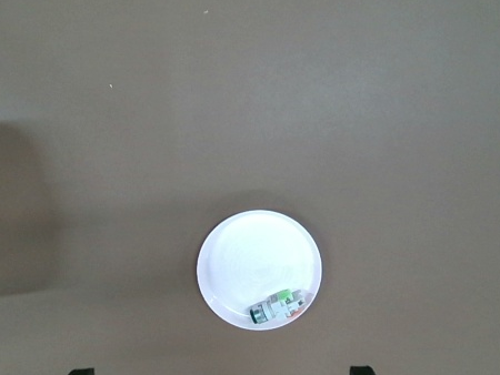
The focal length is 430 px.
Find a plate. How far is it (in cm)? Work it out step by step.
Location: (260, 253)
Endpoints: (216, 313), (302, 227)
Size in pixels = √((302 - 216)² + (313 - 227)²) = 122 px
Real size ≈ 18.4 cm
Distance from the camera = focal length · real size / size in pixels = 430 · 18.4 / 122 = 64.9 cm
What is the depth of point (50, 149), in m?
0.620
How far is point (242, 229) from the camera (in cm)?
63.5
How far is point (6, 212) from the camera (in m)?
0.635
